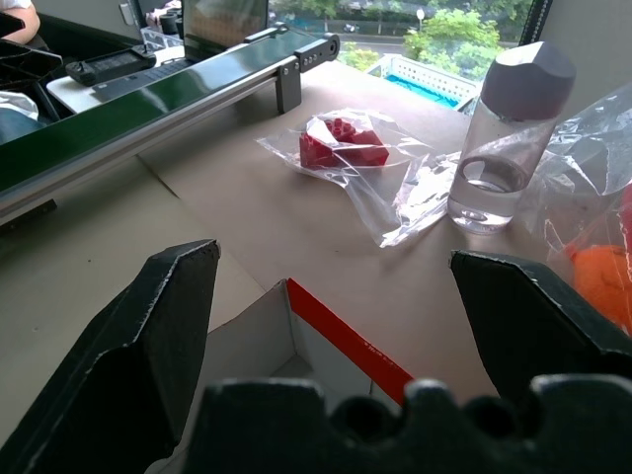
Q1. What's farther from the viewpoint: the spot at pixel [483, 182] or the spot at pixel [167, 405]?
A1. The spot at pixel [483, 182]

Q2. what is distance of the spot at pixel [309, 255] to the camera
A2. About 0.343 m

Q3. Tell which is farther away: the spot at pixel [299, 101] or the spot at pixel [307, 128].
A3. The spot at pixel [299, 101]

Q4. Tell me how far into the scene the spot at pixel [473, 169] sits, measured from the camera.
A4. About 0.310 m

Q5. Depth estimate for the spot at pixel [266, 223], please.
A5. About 0.374 m

